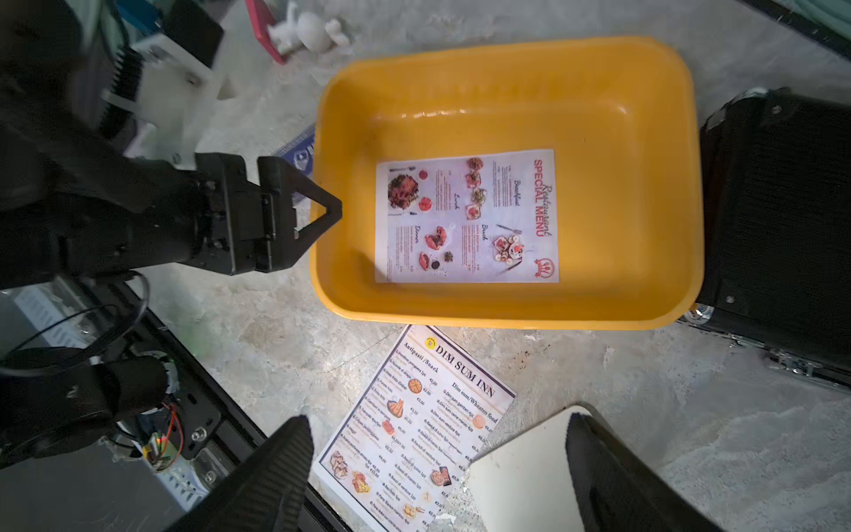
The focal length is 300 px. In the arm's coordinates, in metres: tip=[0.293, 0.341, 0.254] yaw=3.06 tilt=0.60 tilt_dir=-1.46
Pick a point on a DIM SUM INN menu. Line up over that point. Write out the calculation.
DIM SUM INN menu: at (394, 460)
Spot straight below the gripper: (460, 340)
Offset right in the image ≈ -0.074 m
Offset up in the image ≈ -0.125 m
Image right, in the arm's axes = (cos(yaw), sin(yaw)) = (cos(3.06), sin(3.06)) = (-0.997, 0.082)
Image up, in the arm's axes = (-sin(yaw), cos(yaw)) = (-0.082, -0.997)
Move = offset right × image right + offset up × image up = -0.074 × (-0.997, 0.082) + (-0.125) × (-0.082, -0.997) = (0.084, 0.119) m
Goal = tip + move = (0.293, 0.341) + (0.084, 0.119) = (0.377, 0.460) m
Distance to move = √(0.084² + 0.119²) = 0.146 m
Lined up before the move (within 0.02 m)? 0.146 ≥ 0.02, so no
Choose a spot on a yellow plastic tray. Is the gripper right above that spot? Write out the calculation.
Yellow plastic tray: at (595, 98)
Spot straight below the gripper: (460, 340)
Offset right in the image ≈ 0.149 m
Offset up in the image ≈ 0.250 m
Image right, in the arm's axes = (cos(yaw), sin(yaw)) = (cos(3.06), sin(3.06)) = (-0.997, 0.082)
Image up, in the arm's axes = (-sin(yaw), cos(yaw)) = (-0.082, -0.997)
Move = offset right × image right + offset up × image up = 0.149 × (-0.997, 0.082) + 0.250 × (-0.082, -0.997) = (-0.169, -0.237) m
Goal = tip + move = (0.293, 0.341) + (-0.169, -0.237) = (0.124, 0.104) m
Distance to move = √((-0.169)² + (-0.237)²) = 0.291 m
Lined up (within 0.02 m)? 0.291 ≥ 0.02, so no
